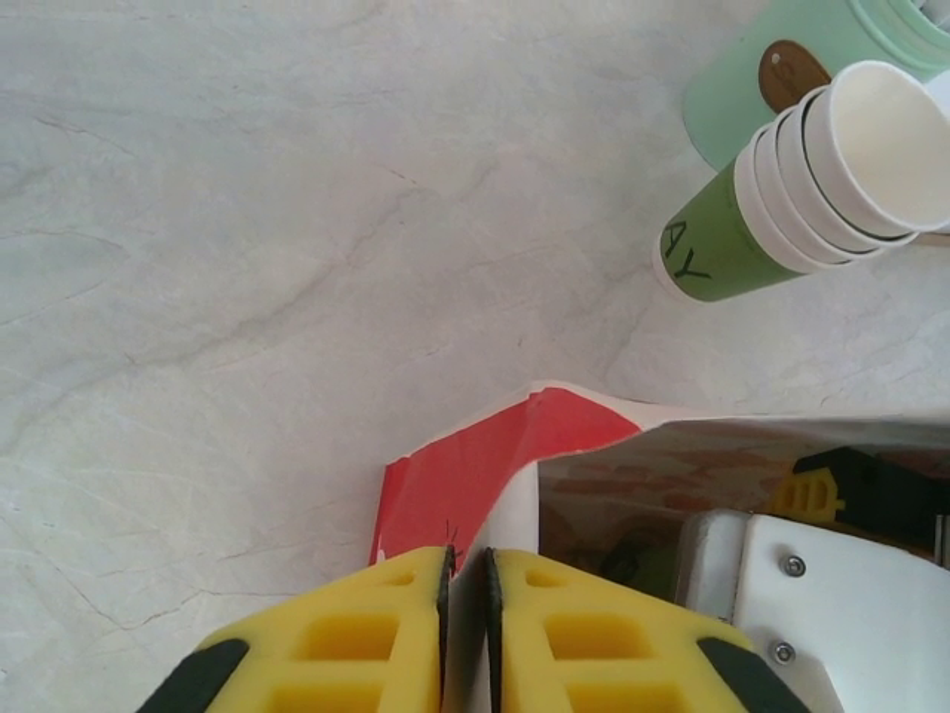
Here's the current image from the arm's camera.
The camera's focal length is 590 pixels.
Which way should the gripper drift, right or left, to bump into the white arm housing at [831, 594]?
right
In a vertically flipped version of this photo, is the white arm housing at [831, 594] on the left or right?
right
